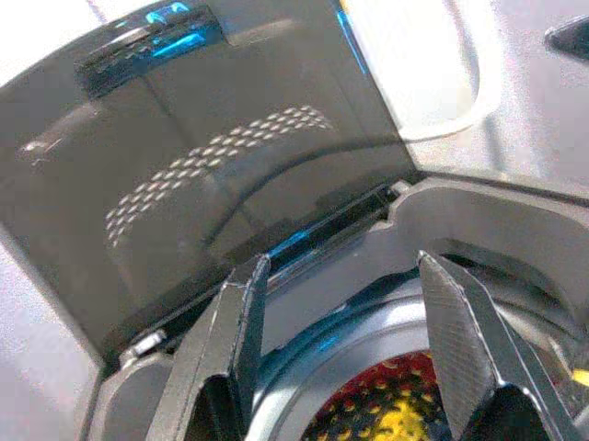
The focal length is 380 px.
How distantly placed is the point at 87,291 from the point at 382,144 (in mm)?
372

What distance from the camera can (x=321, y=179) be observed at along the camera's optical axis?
1.478 ft

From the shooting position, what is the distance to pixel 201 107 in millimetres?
396

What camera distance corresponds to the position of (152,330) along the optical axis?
403 mm

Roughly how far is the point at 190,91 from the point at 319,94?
14.4 cm

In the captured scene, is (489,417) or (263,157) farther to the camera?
(263,157)

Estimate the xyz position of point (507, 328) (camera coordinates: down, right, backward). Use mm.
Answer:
(22, 43, -76)

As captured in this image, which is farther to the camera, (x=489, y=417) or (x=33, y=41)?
(x=33, y=41)

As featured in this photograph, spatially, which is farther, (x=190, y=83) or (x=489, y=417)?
(x=190, y=83)

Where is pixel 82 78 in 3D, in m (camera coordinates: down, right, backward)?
(-0.137, -0.209, -0.363)

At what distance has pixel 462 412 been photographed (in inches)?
3.06

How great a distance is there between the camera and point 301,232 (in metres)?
0.45

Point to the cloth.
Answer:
(386, 408)

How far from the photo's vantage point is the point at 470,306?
8.1cm

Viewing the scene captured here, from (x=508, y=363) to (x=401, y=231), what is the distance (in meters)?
0.38

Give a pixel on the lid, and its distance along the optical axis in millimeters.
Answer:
(231, 156), 413 millimeters

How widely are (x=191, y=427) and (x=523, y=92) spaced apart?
0.79m

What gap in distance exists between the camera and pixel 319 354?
1.458 feet

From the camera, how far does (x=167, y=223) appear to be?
40.4 centimetres
